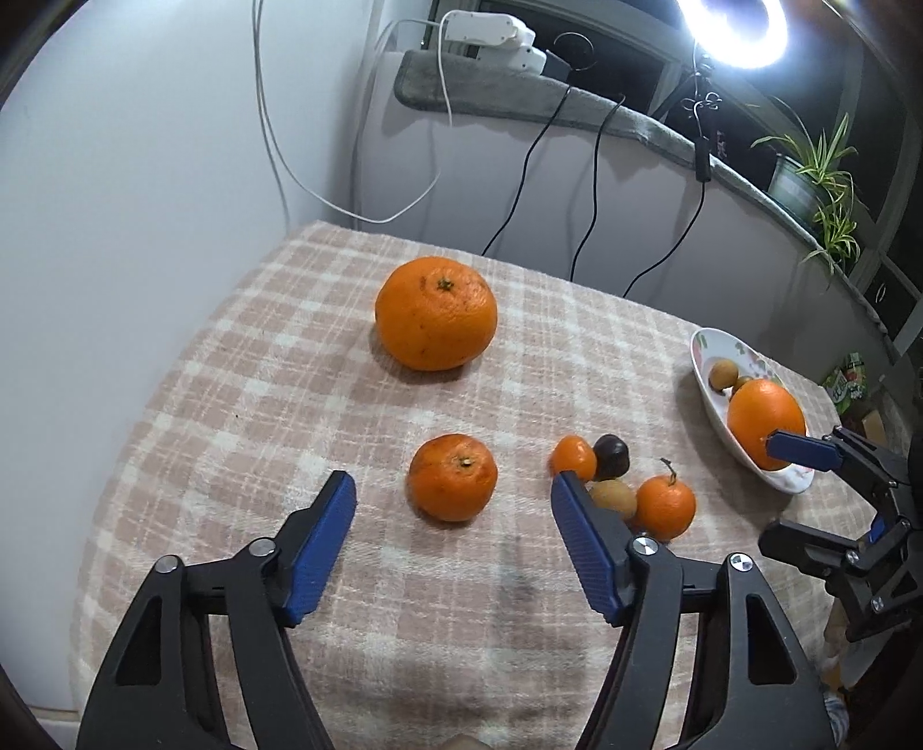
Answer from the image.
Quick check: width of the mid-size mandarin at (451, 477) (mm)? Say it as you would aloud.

Thirty-seven millimetres.

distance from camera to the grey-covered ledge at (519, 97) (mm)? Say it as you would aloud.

Three hundred twenty-three millimetres.

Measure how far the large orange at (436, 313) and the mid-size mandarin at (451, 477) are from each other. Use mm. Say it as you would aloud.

Eighty-six millimetres.

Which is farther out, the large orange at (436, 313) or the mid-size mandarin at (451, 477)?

The large orange.

